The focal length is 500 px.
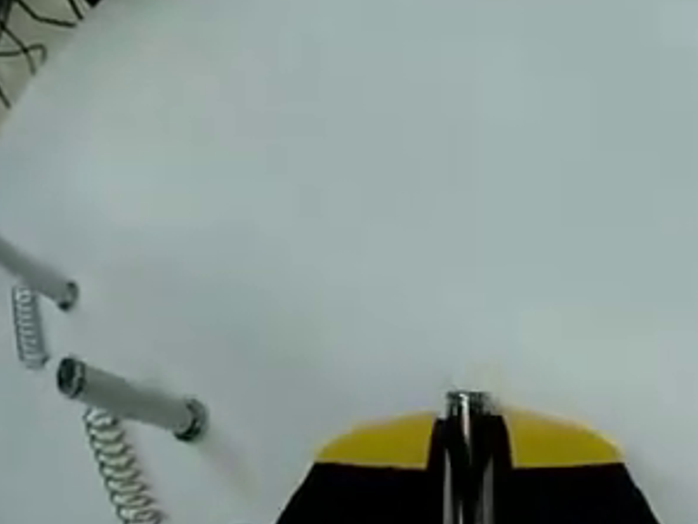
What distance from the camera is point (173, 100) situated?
0.936 feet

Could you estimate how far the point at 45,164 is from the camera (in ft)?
1.09

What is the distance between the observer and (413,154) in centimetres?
18.9

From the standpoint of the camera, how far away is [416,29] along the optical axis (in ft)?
0.74

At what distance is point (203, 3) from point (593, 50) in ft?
0.98

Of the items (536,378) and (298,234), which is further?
(298,234)

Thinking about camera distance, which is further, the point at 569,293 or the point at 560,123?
the point at 560,123

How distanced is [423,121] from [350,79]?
5.2 centimetres

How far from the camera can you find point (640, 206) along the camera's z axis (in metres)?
0.14

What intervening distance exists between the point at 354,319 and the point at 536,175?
0.262 feet

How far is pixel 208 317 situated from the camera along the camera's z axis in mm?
195

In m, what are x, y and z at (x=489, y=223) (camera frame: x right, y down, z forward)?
(0.047, -0.013, 0.163)

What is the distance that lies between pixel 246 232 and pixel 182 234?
0.04m

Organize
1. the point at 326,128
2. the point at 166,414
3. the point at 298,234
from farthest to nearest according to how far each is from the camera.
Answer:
the point at 326,128, the point at 298,234, the point at 166,414

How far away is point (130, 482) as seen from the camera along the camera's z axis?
0.17 meters

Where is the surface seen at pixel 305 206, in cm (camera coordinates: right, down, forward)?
(-1.8, -2.2, 19.9)

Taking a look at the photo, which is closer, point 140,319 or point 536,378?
point 536,378

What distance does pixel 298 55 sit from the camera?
25.3 centimetres

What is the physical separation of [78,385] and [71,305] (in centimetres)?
13.0

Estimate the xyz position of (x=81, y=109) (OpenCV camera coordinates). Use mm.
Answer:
(-220, -111, 347)

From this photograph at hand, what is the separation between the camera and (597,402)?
0.405 feet

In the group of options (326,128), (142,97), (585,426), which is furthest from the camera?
(142,97)

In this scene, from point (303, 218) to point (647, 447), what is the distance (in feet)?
0.48
